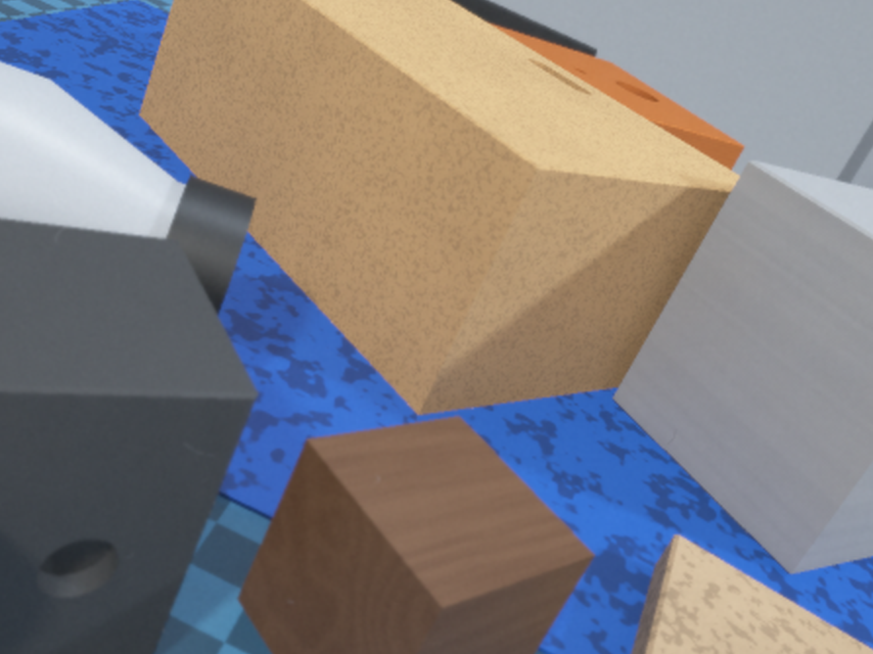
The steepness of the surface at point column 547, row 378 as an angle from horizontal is 90°.
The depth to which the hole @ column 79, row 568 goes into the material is 3 mm.
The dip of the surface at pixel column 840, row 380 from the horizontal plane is 90°.
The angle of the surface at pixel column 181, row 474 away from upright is 0°.
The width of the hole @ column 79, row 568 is 10 mm.
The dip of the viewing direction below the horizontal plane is 25°.
